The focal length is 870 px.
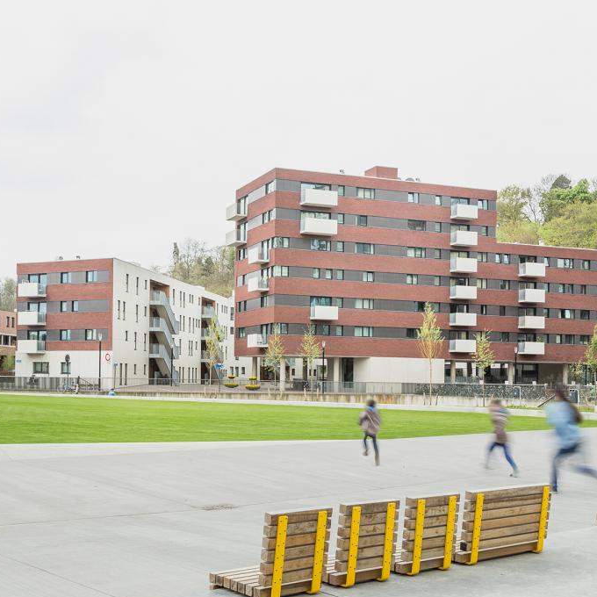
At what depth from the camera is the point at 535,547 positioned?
979 centimetres

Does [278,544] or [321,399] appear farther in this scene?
[321,399]

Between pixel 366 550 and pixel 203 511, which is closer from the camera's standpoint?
pixel 366 550

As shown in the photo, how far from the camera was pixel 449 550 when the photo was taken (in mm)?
9021

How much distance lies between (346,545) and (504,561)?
217 cm

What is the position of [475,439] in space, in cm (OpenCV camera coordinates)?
(565, 450, 2781)

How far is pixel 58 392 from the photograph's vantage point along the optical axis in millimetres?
76623

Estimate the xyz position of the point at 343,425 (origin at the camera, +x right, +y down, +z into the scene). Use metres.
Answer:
(1.82, 5.10, 35.11)

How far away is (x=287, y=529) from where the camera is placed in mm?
7827

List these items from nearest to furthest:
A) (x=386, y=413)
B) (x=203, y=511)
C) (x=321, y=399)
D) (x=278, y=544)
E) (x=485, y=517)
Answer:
(x=278, y=544) → (x=485, y=517) → (x=203, y=511) → (x=386, y=413) → (x=321, y=399)

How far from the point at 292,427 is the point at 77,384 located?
1779 inches

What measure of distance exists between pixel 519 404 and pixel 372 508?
5118cm

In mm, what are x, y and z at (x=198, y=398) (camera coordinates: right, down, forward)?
(-7978, 7980, 70026)

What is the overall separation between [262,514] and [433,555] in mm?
4580

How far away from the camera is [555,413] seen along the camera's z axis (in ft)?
49.0

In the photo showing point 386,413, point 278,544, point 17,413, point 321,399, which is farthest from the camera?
point 321,399

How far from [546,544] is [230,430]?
2037 cm

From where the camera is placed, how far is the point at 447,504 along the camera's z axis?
9.08 m

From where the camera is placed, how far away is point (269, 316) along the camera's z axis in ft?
262

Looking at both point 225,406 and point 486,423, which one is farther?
point 225,406

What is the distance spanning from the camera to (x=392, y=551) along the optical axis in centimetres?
884

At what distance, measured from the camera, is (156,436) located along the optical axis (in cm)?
2645

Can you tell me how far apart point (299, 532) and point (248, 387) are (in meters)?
70.4
